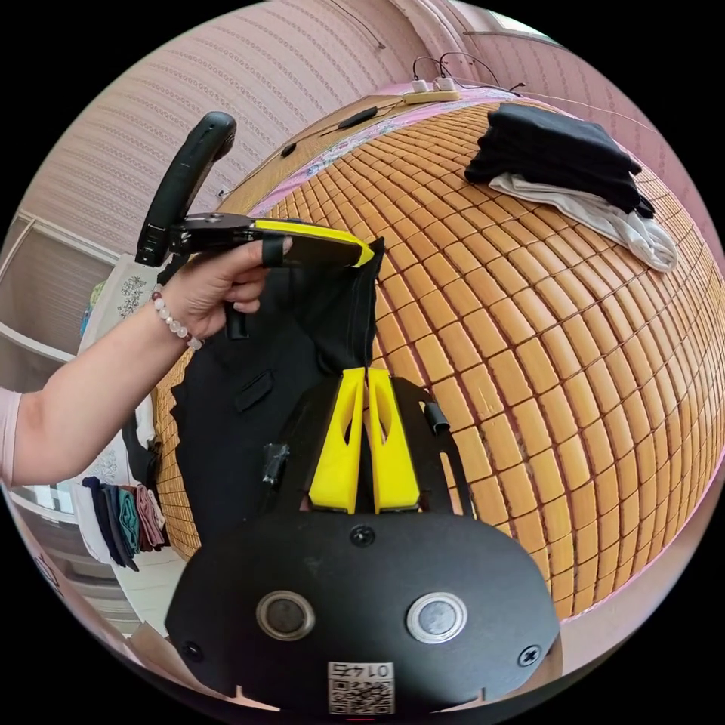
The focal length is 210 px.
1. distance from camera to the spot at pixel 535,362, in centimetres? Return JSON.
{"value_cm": 13.6}
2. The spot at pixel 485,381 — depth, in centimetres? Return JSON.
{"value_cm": 15.3}
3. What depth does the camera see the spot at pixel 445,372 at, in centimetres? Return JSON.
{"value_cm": 17.0}
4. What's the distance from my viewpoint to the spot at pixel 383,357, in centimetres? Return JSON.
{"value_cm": 20.2}
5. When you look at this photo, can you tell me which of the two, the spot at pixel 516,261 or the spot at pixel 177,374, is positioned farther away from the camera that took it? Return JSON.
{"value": "spot at pixel 177,374"}
